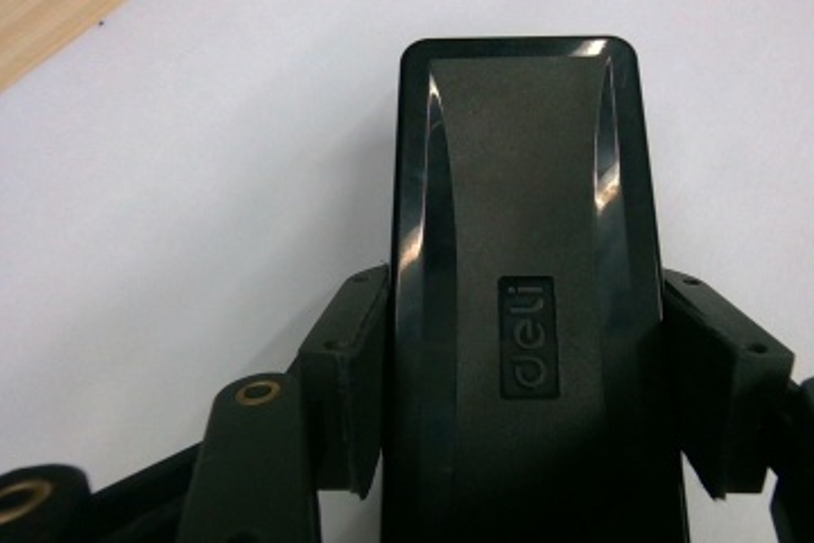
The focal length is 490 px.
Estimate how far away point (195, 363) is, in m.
0.118
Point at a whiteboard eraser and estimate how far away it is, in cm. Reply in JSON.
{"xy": [530, 297], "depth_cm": 8.1}
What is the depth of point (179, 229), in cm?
12.8
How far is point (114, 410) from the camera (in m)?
0.114
